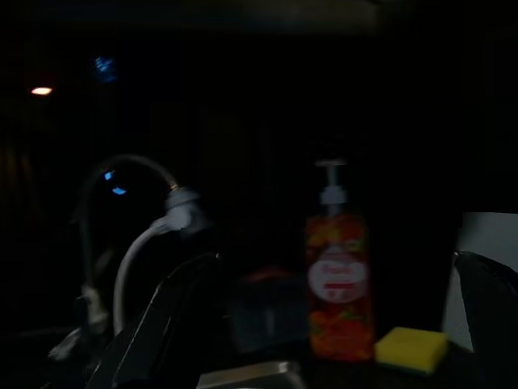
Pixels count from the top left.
Vertical direction in the photo, the soap bottle to the yellow sponge: down.
Answer: to be horizontally centred in the photo, the yellow sponge moves left.
